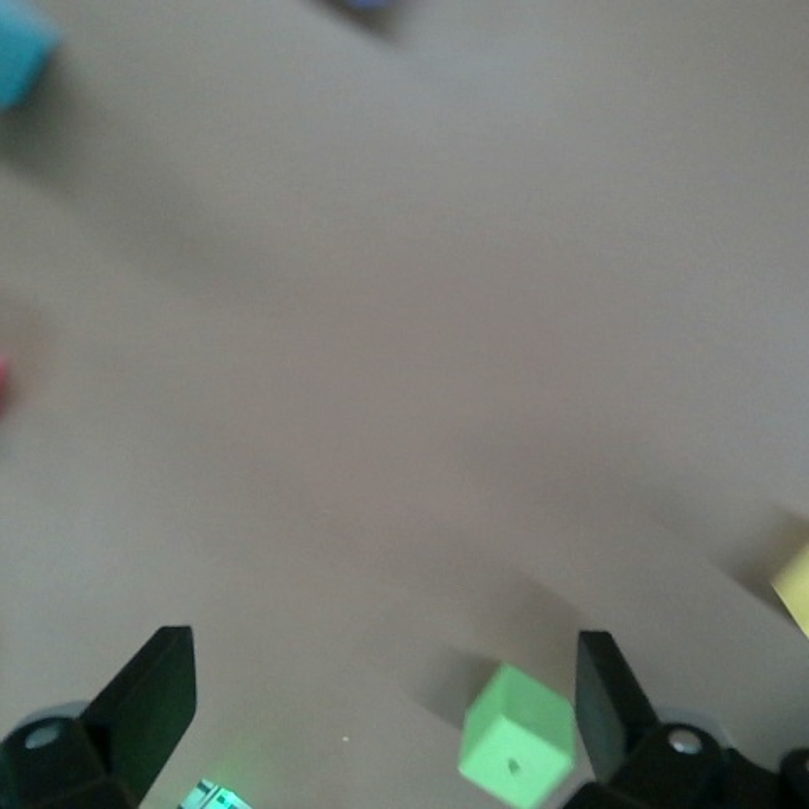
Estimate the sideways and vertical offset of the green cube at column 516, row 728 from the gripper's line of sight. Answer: Jog 7.0 cm right and 19.2 cm down.
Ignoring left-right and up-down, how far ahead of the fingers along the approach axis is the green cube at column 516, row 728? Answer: I'd say 26.0 cm.
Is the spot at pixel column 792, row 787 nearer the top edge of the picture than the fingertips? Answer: No.
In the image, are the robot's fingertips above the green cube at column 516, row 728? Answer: Yes.
